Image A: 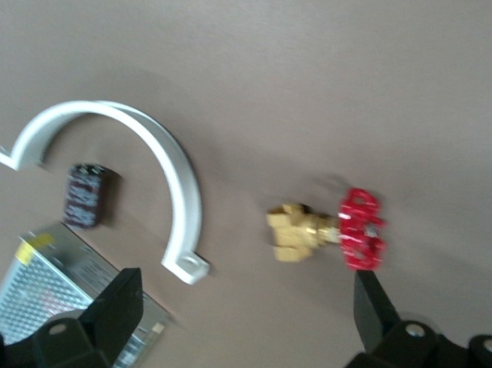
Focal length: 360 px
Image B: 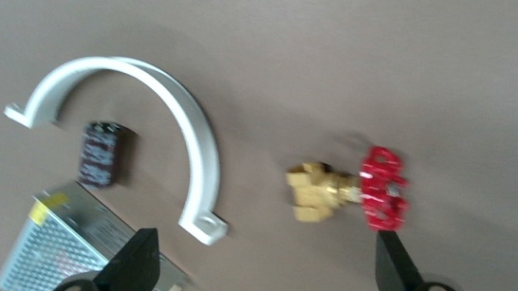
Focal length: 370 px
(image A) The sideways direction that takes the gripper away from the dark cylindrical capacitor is right.
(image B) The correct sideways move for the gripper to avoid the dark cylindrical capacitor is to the right.
